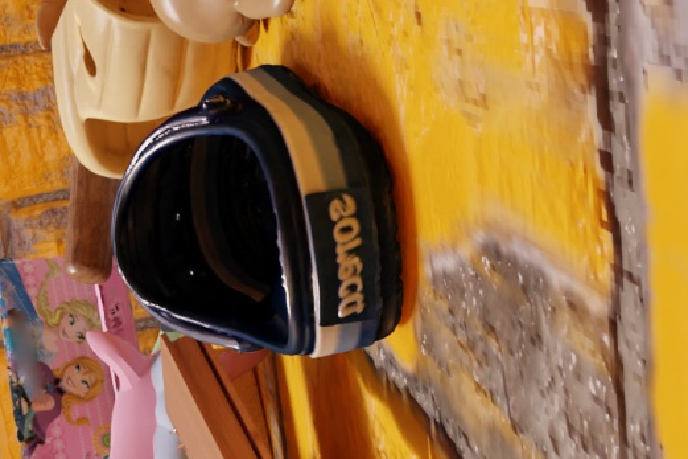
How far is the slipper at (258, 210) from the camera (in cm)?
49.1
